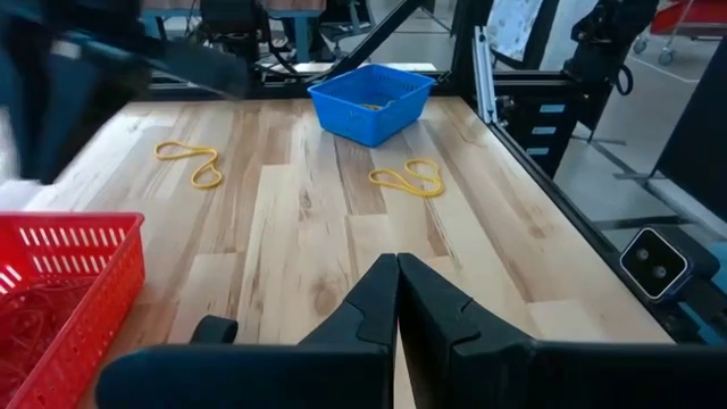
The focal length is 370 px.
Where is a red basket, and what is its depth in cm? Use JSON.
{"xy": [72, 257], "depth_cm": 27.7}
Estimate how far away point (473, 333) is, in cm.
6.1
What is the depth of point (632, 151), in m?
2.266
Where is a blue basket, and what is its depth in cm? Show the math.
Position in the image: (379, 85)
Endpoints: (320, 125), (433, 82)
Size in the image = √((433 - 320)² + (125 - 82)²) = 121 px
Real size ≈ 17.0 cm
Distance = focal length × real size / size in the image = 370 × 17.0 / 121 = 52.0 cm
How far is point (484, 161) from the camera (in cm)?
45.7
